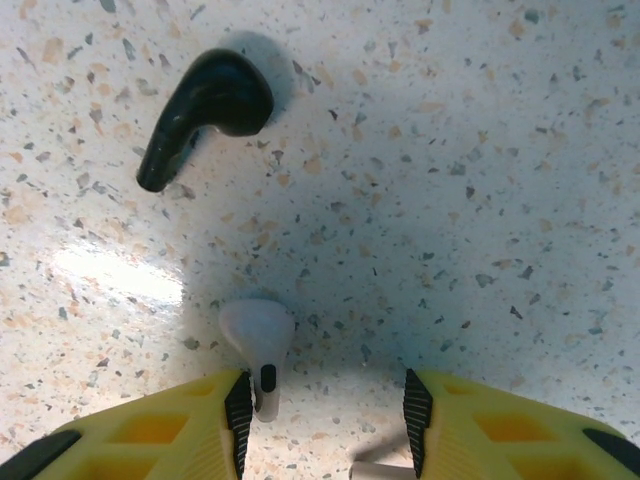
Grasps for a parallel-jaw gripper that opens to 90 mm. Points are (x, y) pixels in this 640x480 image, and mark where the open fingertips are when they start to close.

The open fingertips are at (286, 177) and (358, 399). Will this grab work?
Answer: No

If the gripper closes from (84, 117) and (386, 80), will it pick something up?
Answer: No

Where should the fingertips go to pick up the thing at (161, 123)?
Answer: [[124, 77], [288, 193]]

